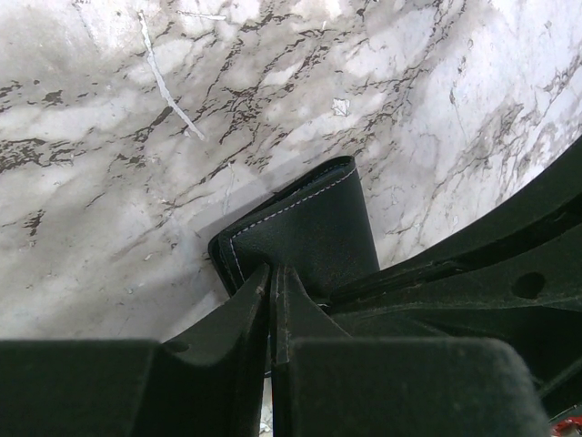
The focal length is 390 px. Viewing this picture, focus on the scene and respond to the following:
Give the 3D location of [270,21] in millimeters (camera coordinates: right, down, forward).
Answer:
(-8, -75, 151)

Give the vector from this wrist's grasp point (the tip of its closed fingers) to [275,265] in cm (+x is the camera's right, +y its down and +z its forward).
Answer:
(0.1, -0.2, 0.8)

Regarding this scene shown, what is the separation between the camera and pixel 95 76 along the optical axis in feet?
0.382

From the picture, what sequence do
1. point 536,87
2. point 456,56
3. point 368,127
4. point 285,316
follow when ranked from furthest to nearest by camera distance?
point 536,87, point 456,56, point 368,127, point 285,316

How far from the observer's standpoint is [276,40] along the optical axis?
0.154 metres

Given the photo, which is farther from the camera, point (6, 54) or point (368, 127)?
point (368, 127)

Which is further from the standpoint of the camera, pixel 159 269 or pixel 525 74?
pixel 525 74

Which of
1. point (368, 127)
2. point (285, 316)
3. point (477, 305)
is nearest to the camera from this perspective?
point (285, 316)

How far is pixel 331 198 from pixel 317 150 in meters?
0.026

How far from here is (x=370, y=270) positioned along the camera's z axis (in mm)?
194

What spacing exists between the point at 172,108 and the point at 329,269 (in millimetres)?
93

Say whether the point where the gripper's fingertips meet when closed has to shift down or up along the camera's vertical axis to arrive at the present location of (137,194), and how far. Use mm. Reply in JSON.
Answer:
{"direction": "up", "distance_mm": 28}

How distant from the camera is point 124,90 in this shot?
12.2 centimetres

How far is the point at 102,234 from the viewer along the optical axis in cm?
12.6

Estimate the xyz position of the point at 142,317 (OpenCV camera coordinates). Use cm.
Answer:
(-5.3, 3.5, 14.0)

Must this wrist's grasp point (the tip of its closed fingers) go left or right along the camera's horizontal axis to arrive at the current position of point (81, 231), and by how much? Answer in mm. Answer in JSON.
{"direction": "left", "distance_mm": 58}

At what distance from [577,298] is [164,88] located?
13.6 centimetres

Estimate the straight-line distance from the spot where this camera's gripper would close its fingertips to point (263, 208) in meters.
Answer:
0.030

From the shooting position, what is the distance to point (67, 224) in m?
0.119

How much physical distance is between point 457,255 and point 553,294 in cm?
3.4

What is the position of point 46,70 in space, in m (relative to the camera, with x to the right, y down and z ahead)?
(-0.067, -0.041, 0.108)

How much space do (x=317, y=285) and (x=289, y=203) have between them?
0.040 m

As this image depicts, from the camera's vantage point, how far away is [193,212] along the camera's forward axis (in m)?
0.145

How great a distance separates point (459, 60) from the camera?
24.0cm

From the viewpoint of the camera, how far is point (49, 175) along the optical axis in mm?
113

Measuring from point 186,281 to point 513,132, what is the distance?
0.282 m

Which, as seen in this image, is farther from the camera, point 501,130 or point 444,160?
point 501,130
